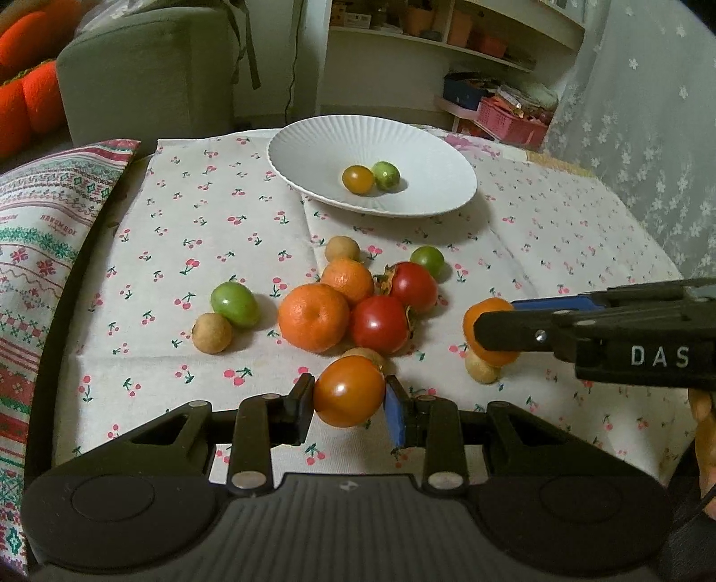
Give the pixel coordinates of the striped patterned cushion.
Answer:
(31, 250)

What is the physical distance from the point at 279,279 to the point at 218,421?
167 millimetres

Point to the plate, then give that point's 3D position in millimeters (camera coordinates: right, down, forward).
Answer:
(313, 148), at (-38, -173, 335)

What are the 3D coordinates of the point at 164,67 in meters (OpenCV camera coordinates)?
(-0.216, -0.280, 0.271)

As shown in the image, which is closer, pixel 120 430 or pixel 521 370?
pixel 120 430

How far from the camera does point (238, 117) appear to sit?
3.458 feet

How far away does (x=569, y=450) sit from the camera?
61 millimetres

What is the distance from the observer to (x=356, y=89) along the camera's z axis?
3.753 ft

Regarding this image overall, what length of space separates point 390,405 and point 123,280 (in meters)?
0.234

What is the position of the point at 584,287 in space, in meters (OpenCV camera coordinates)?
(0.254, -0.020, 0.293)

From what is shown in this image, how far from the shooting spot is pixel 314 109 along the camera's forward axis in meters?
0.814

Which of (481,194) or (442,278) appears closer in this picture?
(442,278)

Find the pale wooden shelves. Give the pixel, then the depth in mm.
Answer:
(447, 32), 850 mm

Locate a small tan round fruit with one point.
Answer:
(365, 353)

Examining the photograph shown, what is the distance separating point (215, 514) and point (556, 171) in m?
0.668

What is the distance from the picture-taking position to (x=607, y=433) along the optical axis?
0.621 ft

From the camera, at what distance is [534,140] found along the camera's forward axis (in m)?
1.049

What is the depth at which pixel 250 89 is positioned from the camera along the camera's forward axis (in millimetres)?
979

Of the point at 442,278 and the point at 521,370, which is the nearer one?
the point at 521,370

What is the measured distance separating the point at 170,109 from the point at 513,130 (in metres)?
1.162

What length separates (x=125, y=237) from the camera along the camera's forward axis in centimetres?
25.7
